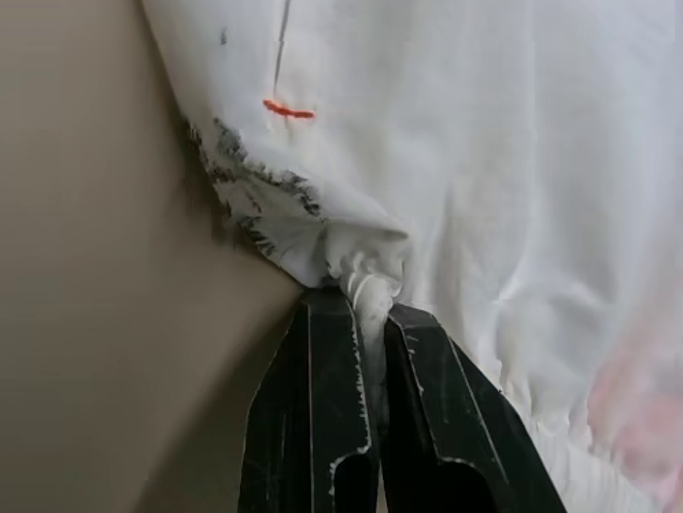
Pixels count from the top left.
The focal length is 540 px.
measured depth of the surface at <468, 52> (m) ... 0.10
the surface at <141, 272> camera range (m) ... 0.08
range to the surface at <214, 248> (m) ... 0.08
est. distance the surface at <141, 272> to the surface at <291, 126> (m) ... 0.03
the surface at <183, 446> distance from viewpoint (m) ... 0.09
